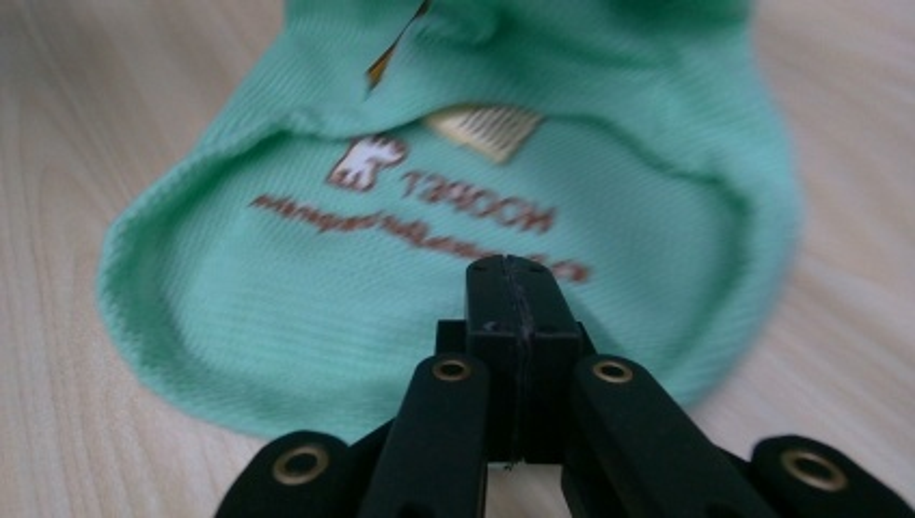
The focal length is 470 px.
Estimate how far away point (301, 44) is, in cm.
16.2
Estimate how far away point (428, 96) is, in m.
0.14
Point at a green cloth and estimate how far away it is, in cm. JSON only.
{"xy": [324, 314], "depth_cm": 10.4}
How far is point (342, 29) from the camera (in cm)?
16.1
